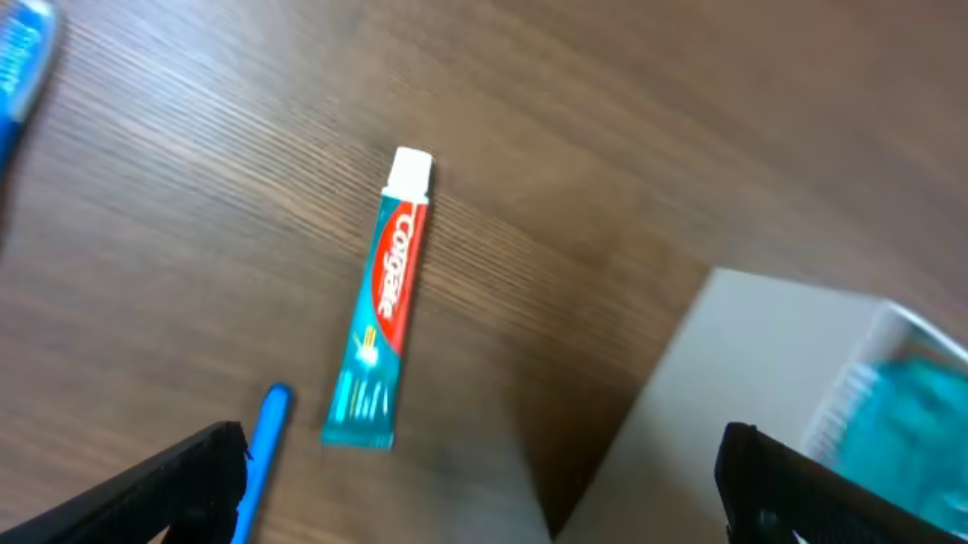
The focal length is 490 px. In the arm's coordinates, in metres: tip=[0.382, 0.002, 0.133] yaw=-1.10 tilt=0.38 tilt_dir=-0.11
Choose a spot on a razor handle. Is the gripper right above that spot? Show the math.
Razor handle: at (260, 460)
Where the gripper would land: (416, 299)
Error right in the picture ≈ -0.073 m
Error up in the picture ≈ -0.072 m
Picture right, in the arm's axes = (cos(yaw), sin(yaw)) = (cos(-1.10), sin(-1.10)) = (0.454, -0.891)
Picture up, in the arm's axes = (-sin(yaw), cos(yaw)) = (0.891, 0.454)
Move = error right × picture right + error up × picture up = -0.073 × (0.454, -0.891) + (-0.072) × (0.891, 0.454) = (-0.097, 0.032) m
New position = tip + move = (0.382, 0.002) + (-0.097, 0.032) = (0.285, 0.034) m
Length of the move = √((-0.097)² + 0.032²) = 0.102 m
Lined up (within 0.02 m)? 0.102 ≥ 0.02, so no
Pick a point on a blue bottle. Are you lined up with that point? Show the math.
Blue bottle: at (923, 408)
Where the gripper would land: (416, 299)
Error right in the picture ≈ 0.163 m
Error up in the picture ≈ -0.021 m
Picture right, in the arm's axes = (cos(yaw), sin(yaw)) = (cos(-1.10), sin(-1.10)) = (0.454, -0.891)
Picture up, in the arm's axes = (-sin(yaw), cos(yaw)) = (0.891, 0.454)
Move = error right × picture right + error up × picture up = 0.163 × (0.454, -0.891) + (-0.021) × (0.891, 0.454) = (0.055, -0.155) m
New position = tip + move = (0.382, 0.002) + (0.055, -0.155) = (0.437, -0.153) m
Length of the move = √(0.055² + (-0.155)²) = 0.164 m
Lined up (within 0.02 m)? 0.164 ≥ 0.02, so no
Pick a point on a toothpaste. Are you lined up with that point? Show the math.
Toothpaste: at (389, 304)
Where the gripper would land: (416, 299)
Error right in the picture ≈ -0.013 m
Error up in the picture ≈ 0.001 m
Picture right, in the arm's axes = (cos(yaw), sin(yaw)) = (cos(-1.10), sin(-1.10)) = (0.454, -0.891)
Picture up, in the arm's axes = (-sin(yaw), cos(yaw)) = (0.891, 0.454)
Move = error right × picture right + error up × picture up = -0.013 × (0.454, -0.891) + 0.001 × (0.891, 0.454) = (-0.005, 0.012) m
New position = tip + move = (0.382, 0.002) + (-0.005, 0.012) = (0.377, 0.014) m
Length of the move = √((-0.005)² + 0.012²) = 0.013 m
Lined up (within 0.02 m)? 0.013 < 0.02, so yes
